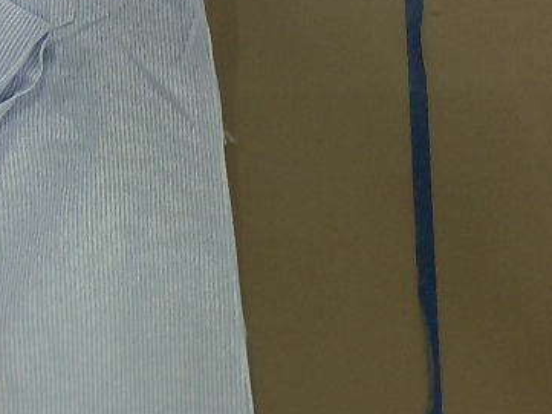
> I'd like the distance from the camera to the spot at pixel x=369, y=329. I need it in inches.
Approximately 15.0 inches
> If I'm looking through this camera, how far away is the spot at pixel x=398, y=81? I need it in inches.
Approximately 15.2 inches
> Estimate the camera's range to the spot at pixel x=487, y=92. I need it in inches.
Approximately 15.0 inches
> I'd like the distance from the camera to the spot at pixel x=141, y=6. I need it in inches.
Approximately 15.6 inches
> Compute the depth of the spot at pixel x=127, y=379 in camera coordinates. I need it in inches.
Approximately 15.3 inches
